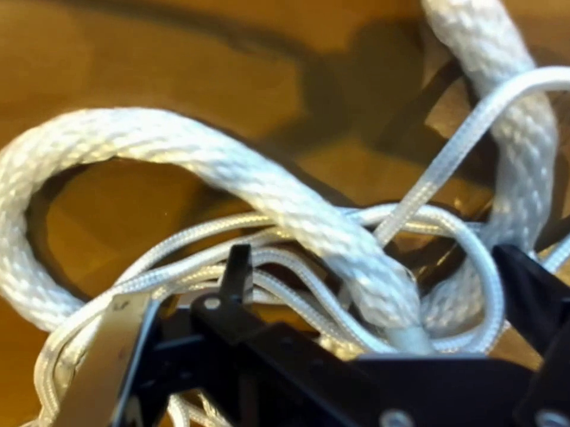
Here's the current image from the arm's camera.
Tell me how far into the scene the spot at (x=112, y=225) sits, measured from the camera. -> Its depth is about 17.2 cm.
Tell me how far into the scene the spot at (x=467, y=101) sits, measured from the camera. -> Its depth is about 14.8 cm.
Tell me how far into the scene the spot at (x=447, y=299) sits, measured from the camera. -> Its depth is about 16.1 cm.
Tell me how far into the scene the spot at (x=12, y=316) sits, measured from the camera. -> Its depth is about 19.1 cm.
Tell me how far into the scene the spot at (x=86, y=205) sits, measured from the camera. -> Its depth is about 17.1 cm.
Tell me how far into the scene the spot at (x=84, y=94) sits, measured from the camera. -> Its depth is about 15.6 cm.
